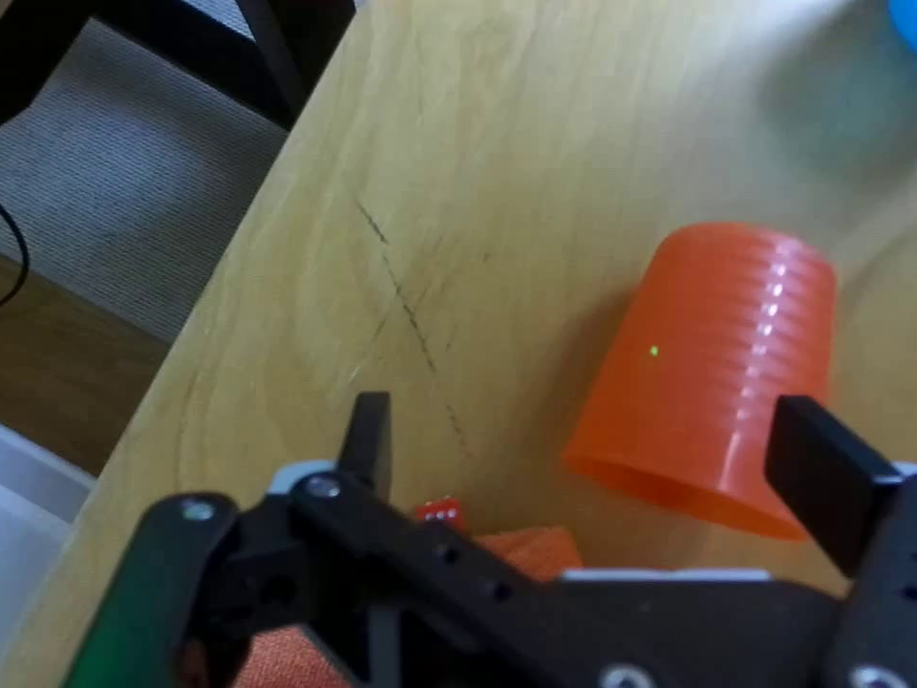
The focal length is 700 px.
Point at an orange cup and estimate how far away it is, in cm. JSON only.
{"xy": [702, 374], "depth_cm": 19.6}
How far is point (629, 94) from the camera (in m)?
0.271
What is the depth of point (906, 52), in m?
0.273
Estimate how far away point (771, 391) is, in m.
0.193
